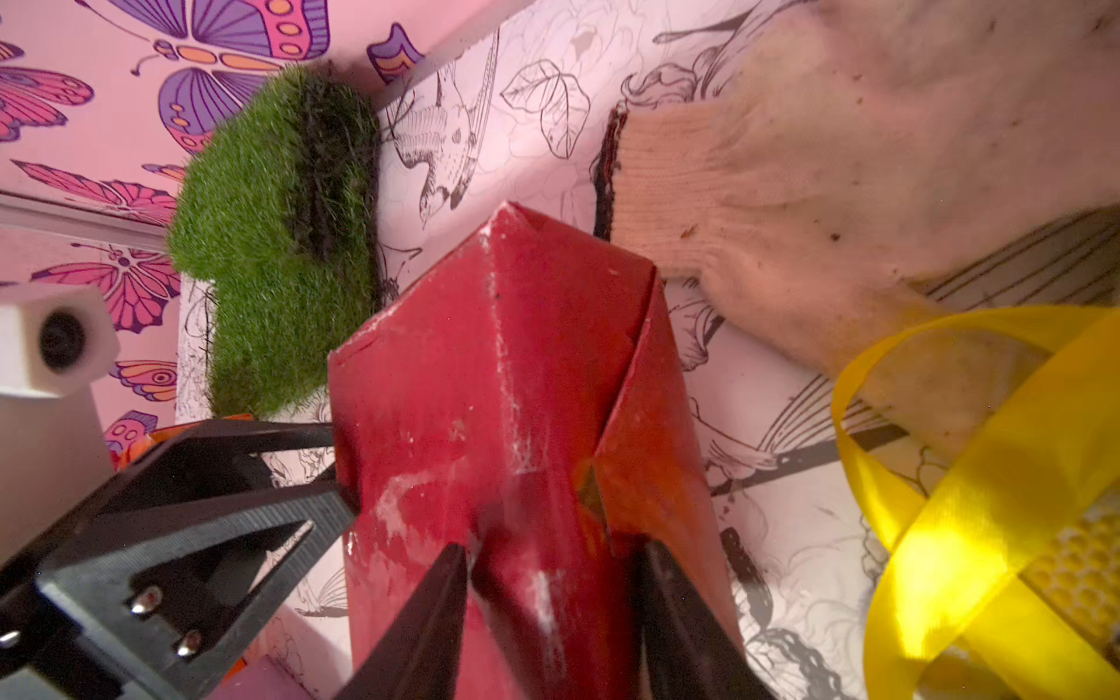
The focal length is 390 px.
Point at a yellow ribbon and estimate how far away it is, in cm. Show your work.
Pixel: (1009, 485)
Endpoints: (975, 311), (975, 651)
Size in pixels = 651 - 311 = 340 px
Physical size ≈ 8.3 cm
Distance from the camera = focal length * physical size / size in pixels = 390 * 8.3 / 340 = 9.5 cm
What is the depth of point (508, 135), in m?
0.22
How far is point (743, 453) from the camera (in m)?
0.15
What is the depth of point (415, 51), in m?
0.29
